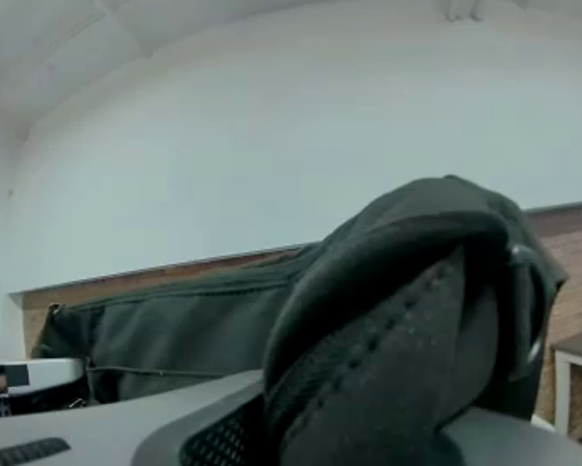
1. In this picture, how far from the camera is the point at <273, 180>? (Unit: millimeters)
1116 mm
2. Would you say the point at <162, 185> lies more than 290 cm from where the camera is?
no
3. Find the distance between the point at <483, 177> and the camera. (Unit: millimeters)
938 mm
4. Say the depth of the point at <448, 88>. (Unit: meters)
1.048 m
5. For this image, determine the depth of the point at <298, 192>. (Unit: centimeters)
108.2 cm
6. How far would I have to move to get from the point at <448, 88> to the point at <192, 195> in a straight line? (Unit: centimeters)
136.3 cm
